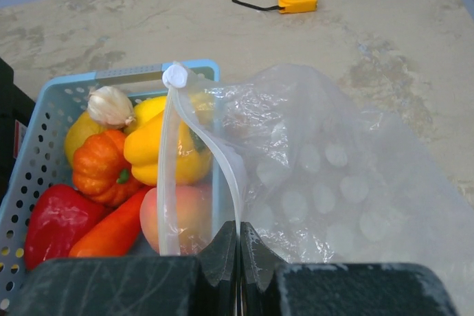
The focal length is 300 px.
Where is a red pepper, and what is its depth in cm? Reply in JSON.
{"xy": [66, 216], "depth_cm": 28.5}
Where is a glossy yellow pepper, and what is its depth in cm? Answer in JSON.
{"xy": [143, 140], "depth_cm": 27.4}
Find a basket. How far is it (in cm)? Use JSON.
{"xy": [42, 170], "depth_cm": 33.0}
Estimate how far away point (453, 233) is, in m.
0.29
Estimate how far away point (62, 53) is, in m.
0.49
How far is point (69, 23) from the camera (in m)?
0.52
